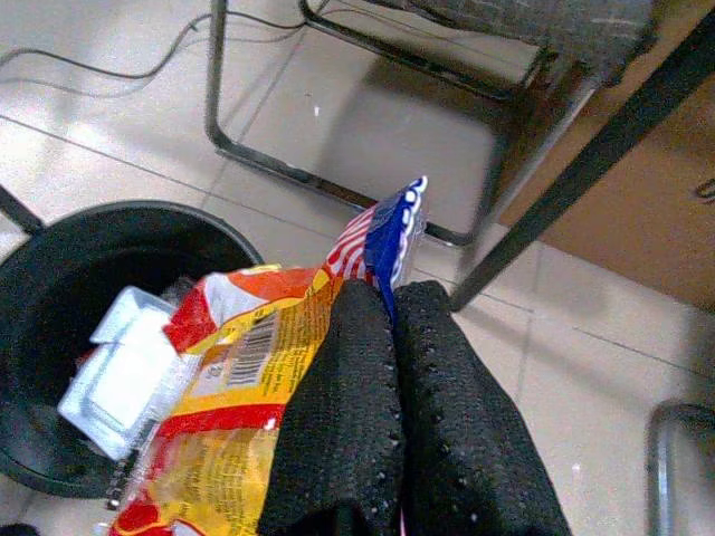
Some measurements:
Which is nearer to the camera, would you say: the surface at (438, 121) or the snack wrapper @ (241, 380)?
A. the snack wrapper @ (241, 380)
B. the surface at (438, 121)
A

